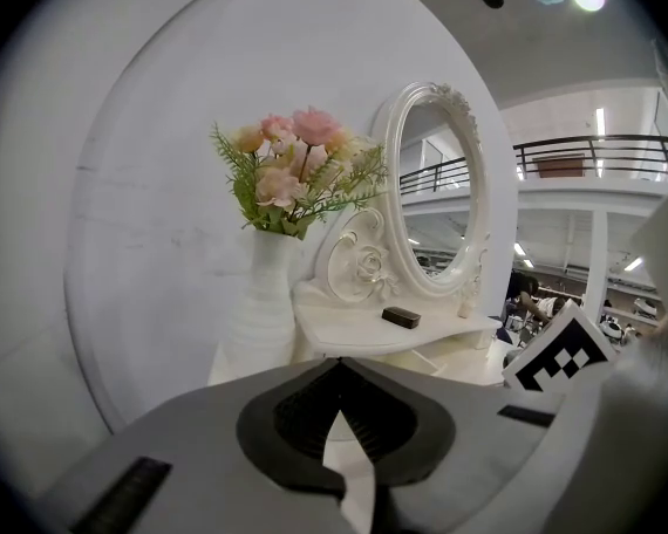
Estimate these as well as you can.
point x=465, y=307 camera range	0.48 meters.
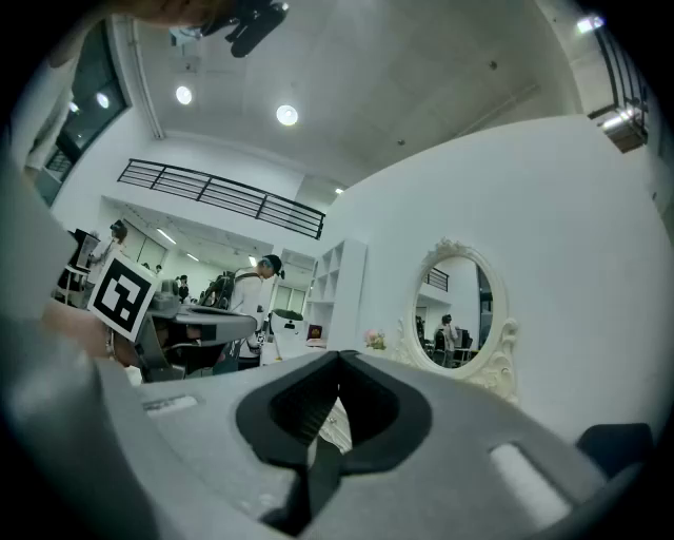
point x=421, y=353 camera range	0.74 meters.
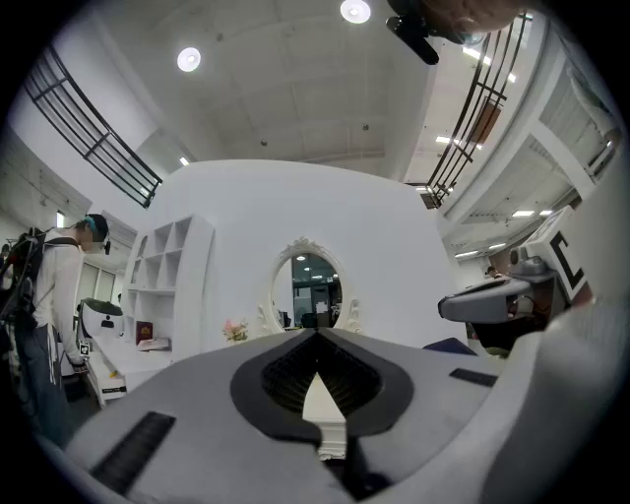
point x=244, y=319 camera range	0.77 meters.
